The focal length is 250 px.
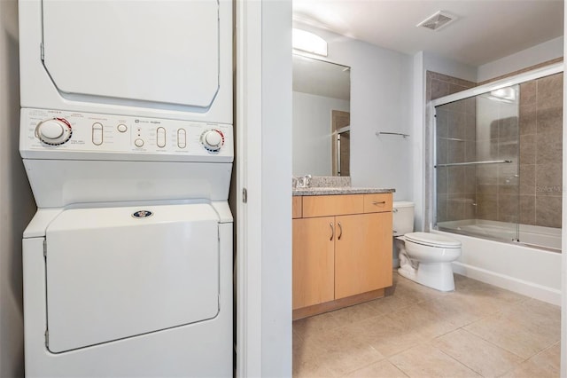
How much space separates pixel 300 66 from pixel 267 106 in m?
1.51

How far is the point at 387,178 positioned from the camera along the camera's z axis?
266 cm

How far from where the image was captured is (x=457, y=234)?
2568mm

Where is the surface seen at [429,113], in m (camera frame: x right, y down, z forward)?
(1.63, -0.85, 2.76)

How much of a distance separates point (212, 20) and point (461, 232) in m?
2.93

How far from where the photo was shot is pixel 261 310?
0.90 metres

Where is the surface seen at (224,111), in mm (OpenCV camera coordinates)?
(-220, -290, 921)

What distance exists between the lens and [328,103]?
7.60 ft

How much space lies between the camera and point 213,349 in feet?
2.93

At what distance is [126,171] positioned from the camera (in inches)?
32.3

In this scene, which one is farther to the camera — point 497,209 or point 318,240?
point 497,209

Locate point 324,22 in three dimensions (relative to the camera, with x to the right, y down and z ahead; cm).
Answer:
(37, -148, 219)

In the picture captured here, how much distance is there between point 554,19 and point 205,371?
3680 mm

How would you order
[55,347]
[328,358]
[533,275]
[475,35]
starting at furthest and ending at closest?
[475,35] > [533,275] > [328,358] > [55,347]

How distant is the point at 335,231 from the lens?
1.67m

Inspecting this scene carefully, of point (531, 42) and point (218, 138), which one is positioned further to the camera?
point (531, 42)

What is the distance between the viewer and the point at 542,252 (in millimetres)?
1948

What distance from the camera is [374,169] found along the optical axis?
257 centimetres

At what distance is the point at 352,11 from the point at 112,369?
8.68 ft

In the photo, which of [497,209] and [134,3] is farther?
[497,209]

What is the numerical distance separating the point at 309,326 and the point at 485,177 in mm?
2733

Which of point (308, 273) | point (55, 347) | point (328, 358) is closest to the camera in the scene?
point (55, 347)

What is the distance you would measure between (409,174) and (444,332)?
1.74 m
